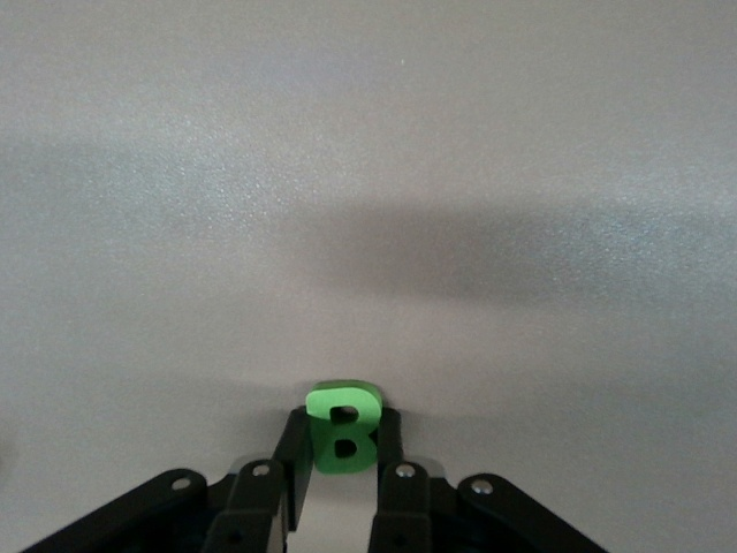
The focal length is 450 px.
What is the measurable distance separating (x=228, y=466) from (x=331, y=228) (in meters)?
0.096

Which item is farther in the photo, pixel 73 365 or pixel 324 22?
pixel 73 365

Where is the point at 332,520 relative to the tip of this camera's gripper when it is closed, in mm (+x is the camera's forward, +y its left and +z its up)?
(2, 5, -27)

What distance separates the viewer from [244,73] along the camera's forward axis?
0.470 ft

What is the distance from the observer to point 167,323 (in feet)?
0.515

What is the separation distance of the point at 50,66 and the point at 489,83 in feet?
0.470

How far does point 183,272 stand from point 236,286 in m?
0.019

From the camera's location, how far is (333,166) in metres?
0.147

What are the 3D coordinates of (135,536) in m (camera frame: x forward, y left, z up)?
(0.093, 0.050, -0.054)

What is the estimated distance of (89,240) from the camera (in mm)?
154

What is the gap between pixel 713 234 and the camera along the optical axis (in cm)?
14.5

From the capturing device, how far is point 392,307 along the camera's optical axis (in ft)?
0.502

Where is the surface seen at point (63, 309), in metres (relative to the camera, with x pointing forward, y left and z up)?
(0.158, 0.110, -0.010)

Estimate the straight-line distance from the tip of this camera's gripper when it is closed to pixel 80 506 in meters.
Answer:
0.104

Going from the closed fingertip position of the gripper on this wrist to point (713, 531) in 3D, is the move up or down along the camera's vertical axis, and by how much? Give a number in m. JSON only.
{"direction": "down", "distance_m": 0.028}

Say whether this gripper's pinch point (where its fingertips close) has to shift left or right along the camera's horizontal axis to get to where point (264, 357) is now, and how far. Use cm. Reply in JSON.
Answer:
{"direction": "left", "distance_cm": 2.8}

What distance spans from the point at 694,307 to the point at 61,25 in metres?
0.228

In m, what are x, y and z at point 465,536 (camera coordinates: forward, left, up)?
(0.106, -0.022, -0.061)

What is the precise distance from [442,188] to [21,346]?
160mm

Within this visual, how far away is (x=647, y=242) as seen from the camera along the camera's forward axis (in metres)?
0.147

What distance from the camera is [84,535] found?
9.1 centimetres

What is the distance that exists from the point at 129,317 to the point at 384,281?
0.091m

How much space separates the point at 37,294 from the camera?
0.516 ft
